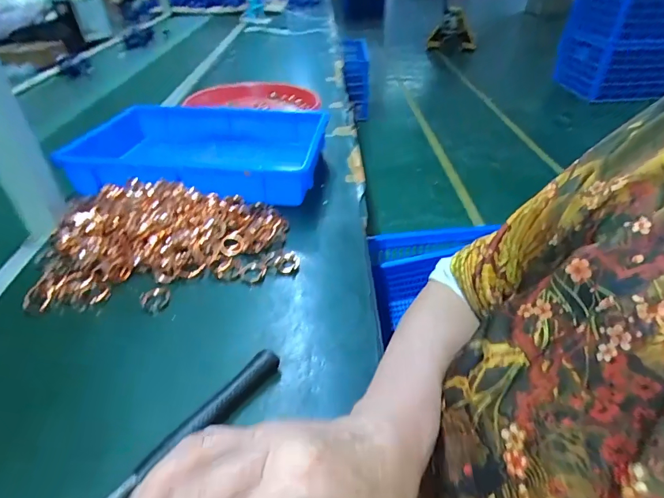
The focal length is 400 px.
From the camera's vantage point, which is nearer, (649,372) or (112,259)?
(649,372)

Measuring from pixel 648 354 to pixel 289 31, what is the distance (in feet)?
5.531

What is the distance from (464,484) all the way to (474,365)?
0.204ft

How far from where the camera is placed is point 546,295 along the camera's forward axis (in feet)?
0.712

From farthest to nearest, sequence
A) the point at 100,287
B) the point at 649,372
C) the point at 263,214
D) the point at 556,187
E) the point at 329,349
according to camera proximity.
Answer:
the point at 263,214, the point at 100,287, the point at 329,349, the point at 556,187, the point at 649,372

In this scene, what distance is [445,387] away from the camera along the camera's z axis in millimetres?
248

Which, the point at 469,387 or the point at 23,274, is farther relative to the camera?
the point at 23,274

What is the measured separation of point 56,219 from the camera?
0.533 metres

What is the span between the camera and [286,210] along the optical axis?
0.559 m

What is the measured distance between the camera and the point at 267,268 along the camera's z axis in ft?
1.510

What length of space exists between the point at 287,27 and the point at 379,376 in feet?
5.267

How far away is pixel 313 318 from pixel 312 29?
1.564 meters

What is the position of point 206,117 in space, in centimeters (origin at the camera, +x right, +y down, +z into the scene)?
(-21.9, -23.0, 70.4)

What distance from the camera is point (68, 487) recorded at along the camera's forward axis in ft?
0.949

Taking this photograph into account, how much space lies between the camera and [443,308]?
0.343m

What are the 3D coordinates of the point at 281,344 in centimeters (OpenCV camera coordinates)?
(-4.9, 9.2, 38.9)

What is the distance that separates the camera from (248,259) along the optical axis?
0.468 meters

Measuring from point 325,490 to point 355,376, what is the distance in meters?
0.195

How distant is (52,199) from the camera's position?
0.526m

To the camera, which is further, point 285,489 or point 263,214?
point 263,214

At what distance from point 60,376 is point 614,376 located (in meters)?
0.391

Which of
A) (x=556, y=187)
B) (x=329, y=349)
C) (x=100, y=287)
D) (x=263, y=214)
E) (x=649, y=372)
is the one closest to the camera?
(x=649, y=372)

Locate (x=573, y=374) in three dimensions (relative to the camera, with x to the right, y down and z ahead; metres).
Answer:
(0.111, 0.057, 0.185)
